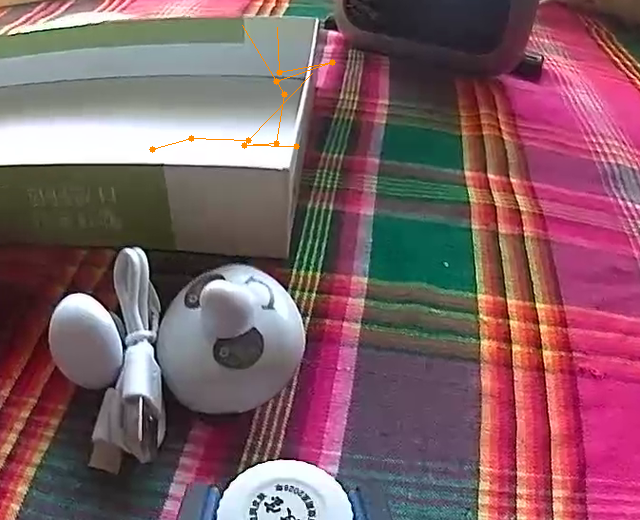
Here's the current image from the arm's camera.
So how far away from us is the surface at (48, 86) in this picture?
11.7in
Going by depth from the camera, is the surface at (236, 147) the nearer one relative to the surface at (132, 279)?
No
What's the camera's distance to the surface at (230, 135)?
10.0in
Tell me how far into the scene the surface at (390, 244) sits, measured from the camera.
8.0in
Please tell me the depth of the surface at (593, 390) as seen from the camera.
6.3in
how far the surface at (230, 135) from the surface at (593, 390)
7.0in
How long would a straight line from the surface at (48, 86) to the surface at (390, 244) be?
8.7in
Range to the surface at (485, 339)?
6.8in
